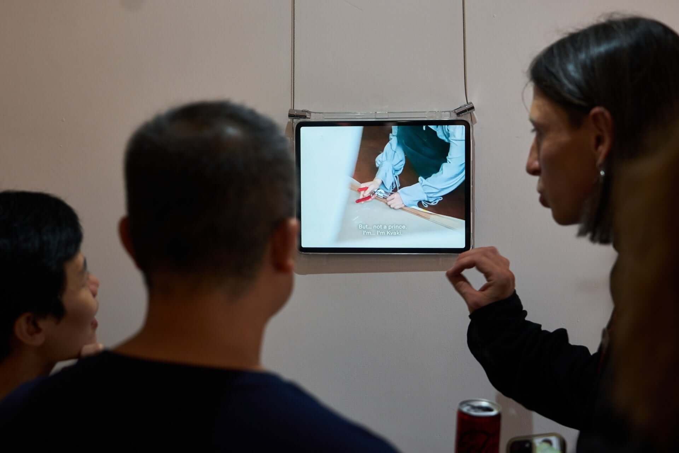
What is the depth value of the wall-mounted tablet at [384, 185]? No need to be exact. Roughly 136cm.
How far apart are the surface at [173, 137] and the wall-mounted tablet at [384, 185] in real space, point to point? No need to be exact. Roughly 66cm.
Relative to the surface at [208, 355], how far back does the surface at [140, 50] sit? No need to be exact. Roughly 65cm.
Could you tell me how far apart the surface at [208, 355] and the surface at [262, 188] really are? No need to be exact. Roughly 15cm.
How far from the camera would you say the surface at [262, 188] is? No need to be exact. Roughly 75cm.
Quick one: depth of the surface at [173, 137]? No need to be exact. Roughly 74cm.
